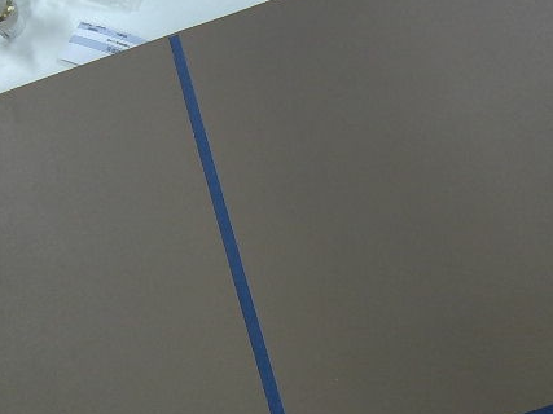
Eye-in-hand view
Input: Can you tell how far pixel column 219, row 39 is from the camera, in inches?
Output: approx. 21.5 in
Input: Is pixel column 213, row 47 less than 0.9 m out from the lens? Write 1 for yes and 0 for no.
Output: 1
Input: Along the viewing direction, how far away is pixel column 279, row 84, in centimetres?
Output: approx. 52.2 cm
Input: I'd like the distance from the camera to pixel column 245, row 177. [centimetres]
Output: approx. 50.0 cm
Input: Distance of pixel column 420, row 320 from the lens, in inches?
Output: approx. 17.3 in
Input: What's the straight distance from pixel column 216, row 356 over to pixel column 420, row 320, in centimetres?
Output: approx. 15.6 cm
